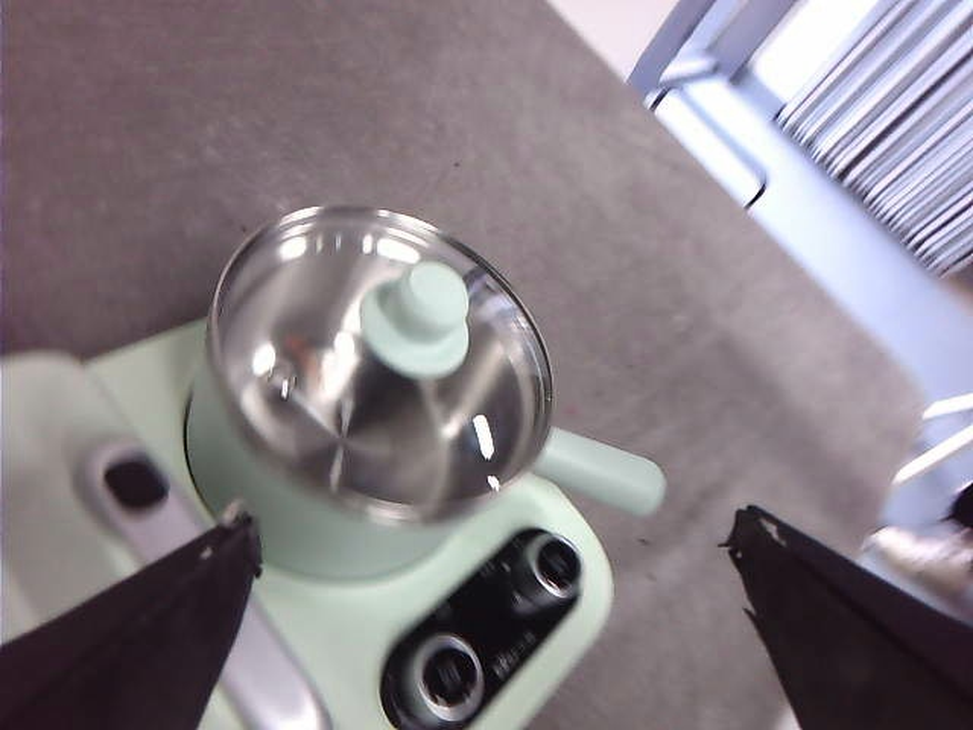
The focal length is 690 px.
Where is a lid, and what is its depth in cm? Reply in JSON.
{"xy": [380, 361], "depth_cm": 28.4}
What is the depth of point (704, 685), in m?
0.453
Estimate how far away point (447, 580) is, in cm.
35.0
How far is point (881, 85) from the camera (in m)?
2.930
